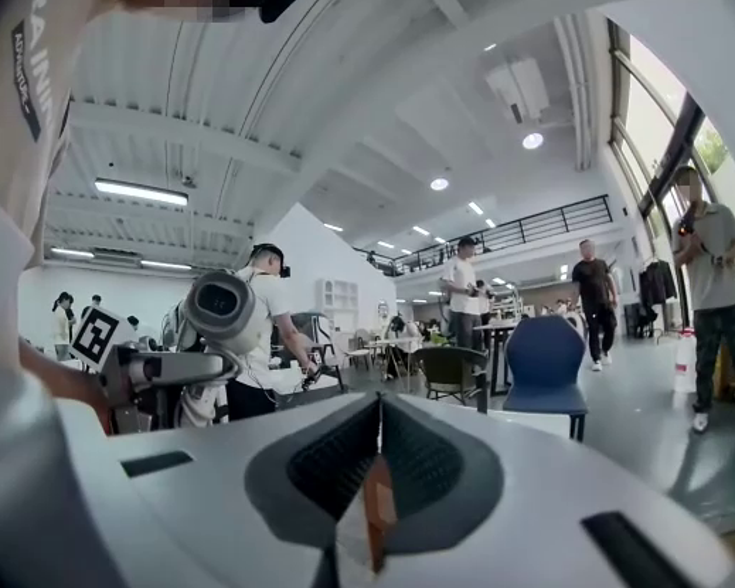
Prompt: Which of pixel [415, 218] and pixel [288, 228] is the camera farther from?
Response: pixel [415, 218]

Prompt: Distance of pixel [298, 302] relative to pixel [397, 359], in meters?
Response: 2.16 m

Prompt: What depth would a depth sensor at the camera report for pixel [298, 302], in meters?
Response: 4.04 m

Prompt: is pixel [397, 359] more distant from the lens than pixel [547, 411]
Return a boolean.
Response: true

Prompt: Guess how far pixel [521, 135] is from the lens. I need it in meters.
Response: 4.03 m

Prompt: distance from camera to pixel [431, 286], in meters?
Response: 7.27 m

